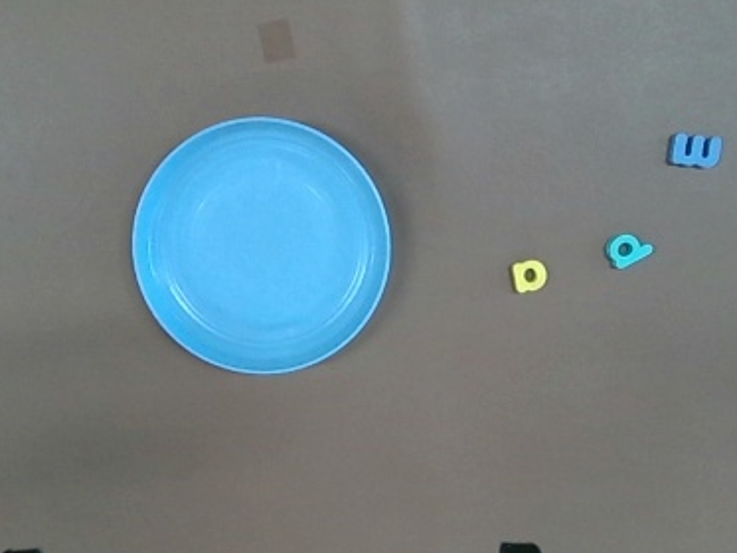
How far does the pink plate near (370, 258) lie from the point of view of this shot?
I can't spot any pink plate.
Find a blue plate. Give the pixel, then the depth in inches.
(261, 243), 23.7 inches
